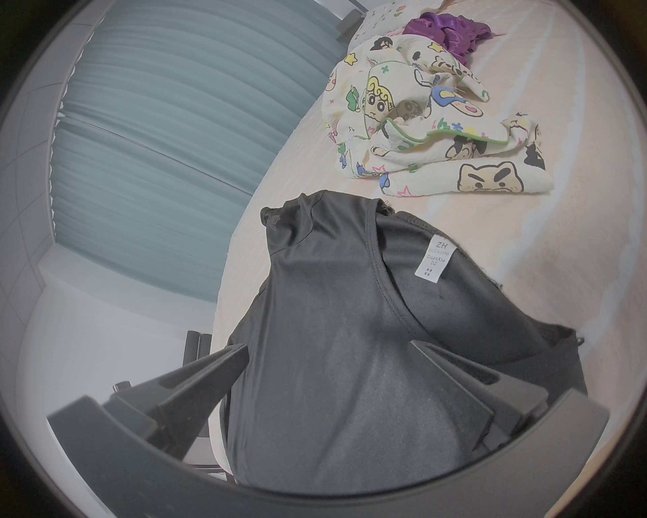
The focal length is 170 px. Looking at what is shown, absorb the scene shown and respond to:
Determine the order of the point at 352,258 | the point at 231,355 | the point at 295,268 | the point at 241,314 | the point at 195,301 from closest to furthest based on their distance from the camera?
the point at 231,355
the point at 352,258
the point at 295,268
the point at 241,314
the point at 195,301

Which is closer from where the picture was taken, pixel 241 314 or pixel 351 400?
pixel 351 400

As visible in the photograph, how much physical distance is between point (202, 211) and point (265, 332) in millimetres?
1656

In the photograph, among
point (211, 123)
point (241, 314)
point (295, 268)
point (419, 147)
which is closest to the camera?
point (419, 147)

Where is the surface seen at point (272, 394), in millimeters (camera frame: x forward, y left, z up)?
(218, 77, -204)

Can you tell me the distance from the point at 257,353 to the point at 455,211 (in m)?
0.352

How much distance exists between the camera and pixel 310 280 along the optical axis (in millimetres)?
235

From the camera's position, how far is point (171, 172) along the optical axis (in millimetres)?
1093

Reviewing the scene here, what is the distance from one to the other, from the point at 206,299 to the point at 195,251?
2.895ft

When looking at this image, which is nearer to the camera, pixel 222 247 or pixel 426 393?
pixel 426 393

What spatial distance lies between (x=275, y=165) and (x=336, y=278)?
3.182ft

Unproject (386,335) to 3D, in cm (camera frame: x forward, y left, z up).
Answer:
(13.0, -5.1, -6.2)

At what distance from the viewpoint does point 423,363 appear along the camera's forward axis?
6.9cm

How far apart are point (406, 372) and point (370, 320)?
0.052m

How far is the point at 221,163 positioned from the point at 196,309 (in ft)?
6.381

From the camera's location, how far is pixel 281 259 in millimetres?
317

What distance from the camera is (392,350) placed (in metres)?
0.122

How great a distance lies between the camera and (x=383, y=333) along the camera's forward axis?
0.435 feet

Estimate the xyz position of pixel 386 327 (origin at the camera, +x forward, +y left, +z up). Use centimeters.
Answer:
(13.2, -5.2, -5.6)

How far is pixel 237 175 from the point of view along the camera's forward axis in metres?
1.319

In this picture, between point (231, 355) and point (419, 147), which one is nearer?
point (231, 355)

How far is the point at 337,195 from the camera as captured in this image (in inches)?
9.38

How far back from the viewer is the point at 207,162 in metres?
1.156
